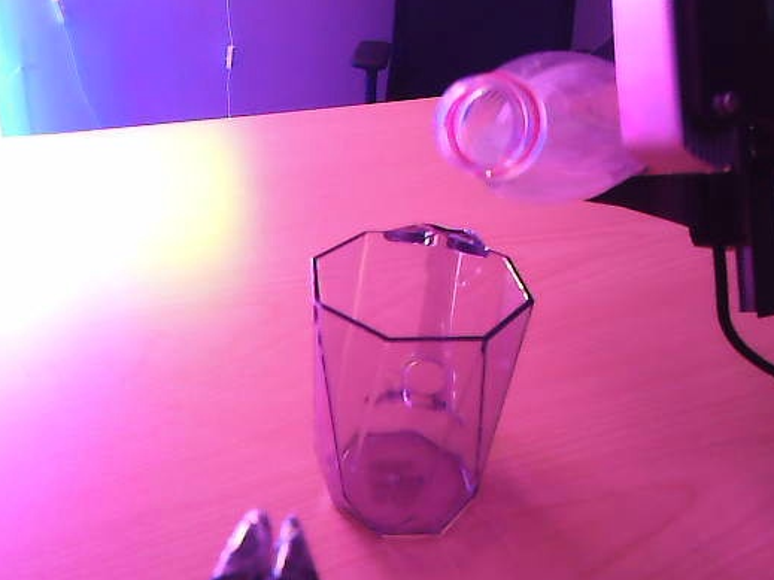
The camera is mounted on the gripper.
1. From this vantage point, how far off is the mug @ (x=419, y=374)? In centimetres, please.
22.2 cm
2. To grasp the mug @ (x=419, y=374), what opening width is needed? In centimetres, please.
7.1 cm
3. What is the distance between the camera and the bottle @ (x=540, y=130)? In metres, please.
0.218 m
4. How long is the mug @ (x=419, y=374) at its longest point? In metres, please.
0.126 m
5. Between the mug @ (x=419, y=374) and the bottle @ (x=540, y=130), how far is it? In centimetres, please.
8.8 cm
